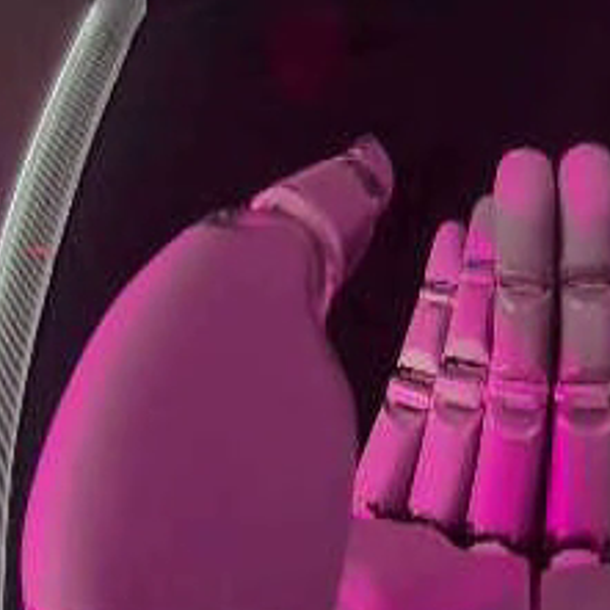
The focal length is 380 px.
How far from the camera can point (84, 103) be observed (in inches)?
52.29

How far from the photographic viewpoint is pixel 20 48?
1.099 metres

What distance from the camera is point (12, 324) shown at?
1.166 metres

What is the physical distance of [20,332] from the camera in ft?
3.887

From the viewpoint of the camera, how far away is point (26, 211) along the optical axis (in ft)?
3.937
